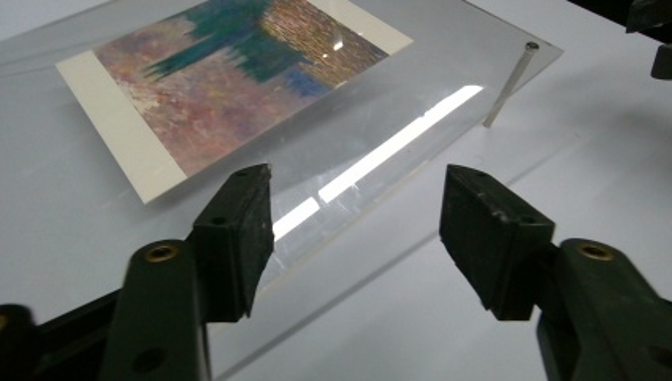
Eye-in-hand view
In three-dimensional space, how far apart are the surface at 330,243 and the surface at 423,332? [cm]
6.3 centimeters.

How much distance separates the camera from the surface at 81,177? [cm]
18.9 centimeters.

is the surface at 519,361 behind the surface at 558,26 depth-wise
Yes or no?
No.

The surface at 81,177 from the surface at 81,340, distance? [cm]
16.2 centimeters.

How much further from the camera does the surface at 282,103 appear to be than the surface at 423,332? [cm]
2.7 centimeters.

How much distance separates the camera from the surface at 81,340? [cm]
6.3 centimeters.

So how far is the surface at 519,361 from the surface at 282,103? [cm]
17.2 centimeters.

Estimate how far from the lens the surface at 330,243 is. [cm]
18.4 centimeters.

